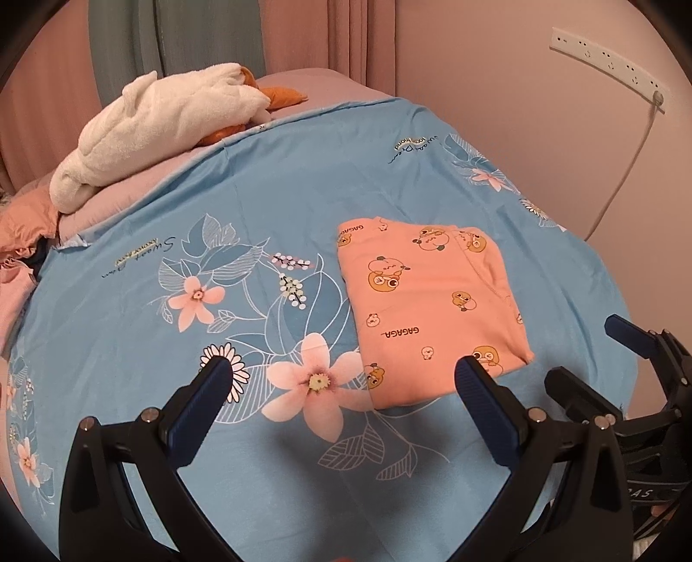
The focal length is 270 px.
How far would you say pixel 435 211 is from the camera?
399 millimetres

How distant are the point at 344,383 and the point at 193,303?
0.216 metres

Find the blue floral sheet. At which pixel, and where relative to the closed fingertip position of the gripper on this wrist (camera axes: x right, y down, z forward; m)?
(260, 207), offset (-0.143, -0.160, 0.284)

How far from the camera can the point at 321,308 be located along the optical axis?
29.5 centimetres

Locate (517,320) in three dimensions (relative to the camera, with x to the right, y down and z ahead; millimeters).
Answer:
(184, 41, 243)

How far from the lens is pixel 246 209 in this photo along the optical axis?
41.5 cm

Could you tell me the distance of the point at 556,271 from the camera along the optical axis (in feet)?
1.030

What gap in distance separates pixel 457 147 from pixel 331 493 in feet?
2.156

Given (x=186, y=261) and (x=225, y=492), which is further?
(x=186, y=261)

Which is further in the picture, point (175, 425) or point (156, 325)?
point (156, 325)

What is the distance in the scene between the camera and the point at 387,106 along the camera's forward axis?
566 mm

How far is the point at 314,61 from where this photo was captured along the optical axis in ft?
3.071

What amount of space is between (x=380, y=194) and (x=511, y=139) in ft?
2.457

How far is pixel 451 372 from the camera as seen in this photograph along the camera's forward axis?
226mm

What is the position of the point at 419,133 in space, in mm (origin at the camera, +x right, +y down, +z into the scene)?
(164, -336, 517)

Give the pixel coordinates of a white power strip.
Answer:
(609,64)

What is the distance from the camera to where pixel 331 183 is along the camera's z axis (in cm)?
44.9

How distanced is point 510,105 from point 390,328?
0.978 meters
